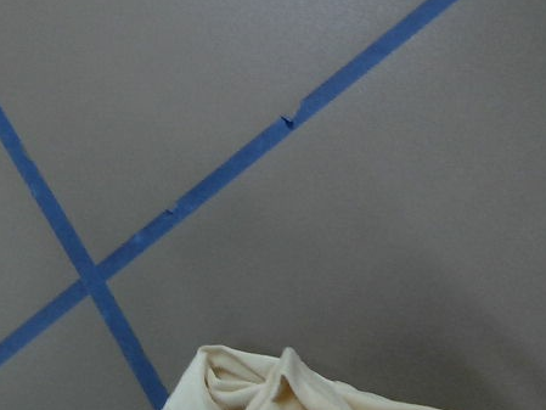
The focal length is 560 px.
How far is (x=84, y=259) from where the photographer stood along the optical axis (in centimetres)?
29.3

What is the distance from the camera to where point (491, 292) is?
23.8 centimetres

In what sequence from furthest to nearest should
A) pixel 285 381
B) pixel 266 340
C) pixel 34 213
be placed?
pixel 34 213, pixel 266 340, pixel 285 381

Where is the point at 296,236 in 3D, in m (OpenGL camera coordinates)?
(0.011, -0.015, -0.266)

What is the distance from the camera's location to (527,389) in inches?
8.96

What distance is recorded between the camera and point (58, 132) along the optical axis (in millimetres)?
314

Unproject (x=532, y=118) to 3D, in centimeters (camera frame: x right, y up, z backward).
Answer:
(11.5, 3.8, -24.6)

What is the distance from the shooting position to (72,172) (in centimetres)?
30.6

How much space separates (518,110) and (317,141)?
9.2 cm

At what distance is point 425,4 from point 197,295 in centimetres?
17.9

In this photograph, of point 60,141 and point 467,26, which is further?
point 60,141

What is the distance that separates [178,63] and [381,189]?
129 millimetres

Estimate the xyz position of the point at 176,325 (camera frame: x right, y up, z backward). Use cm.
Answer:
(-4.6, -5.8, -27.3)

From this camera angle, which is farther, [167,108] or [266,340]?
[167,108]

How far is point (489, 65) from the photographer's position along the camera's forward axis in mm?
255

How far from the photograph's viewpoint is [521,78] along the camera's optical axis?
25.0cm

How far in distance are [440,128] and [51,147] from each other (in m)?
0.207

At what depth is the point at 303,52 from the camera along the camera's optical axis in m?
0.282

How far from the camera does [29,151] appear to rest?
0.317m

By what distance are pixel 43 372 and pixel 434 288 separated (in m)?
0.197

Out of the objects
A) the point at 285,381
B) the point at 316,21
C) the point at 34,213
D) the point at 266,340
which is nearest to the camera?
the point at 285,381

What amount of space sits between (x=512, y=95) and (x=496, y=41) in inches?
1.08

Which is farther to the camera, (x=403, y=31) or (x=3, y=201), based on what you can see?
(x=3, y=201)
